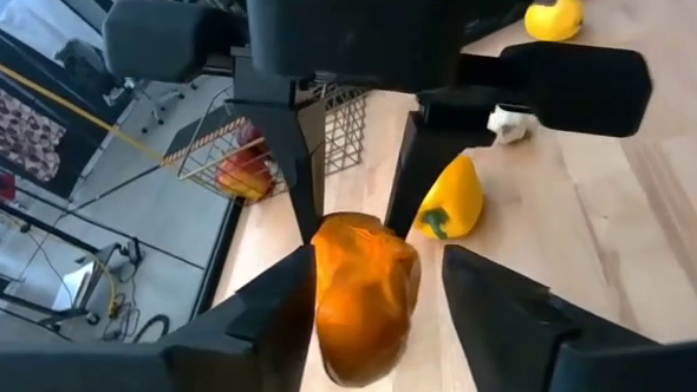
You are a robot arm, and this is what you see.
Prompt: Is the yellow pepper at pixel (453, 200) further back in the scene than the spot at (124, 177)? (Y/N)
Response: N

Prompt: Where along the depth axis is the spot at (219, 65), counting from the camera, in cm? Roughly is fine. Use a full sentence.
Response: Along the camera's viewing axis, the spot at (219, 65) is 14 cm out.

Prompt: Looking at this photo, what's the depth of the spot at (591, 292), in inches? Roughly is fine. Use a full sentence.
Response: The camera is separated from the spot at (591, 292) by 12 in.

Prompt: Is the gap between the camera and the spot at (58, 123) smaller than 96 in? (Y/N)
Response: N

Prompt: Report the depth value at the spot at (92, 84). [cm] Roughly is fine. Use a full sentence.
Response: The distance between the lens and the spot at (92, 84) is 468 cm.

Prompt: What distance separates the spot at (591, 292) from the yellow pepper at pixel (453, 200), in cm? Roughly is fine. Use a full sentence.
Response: The 3D distance between the spot at (591, 292) and the yellow pepper at pixel (453, 200) comes to 13 cm.

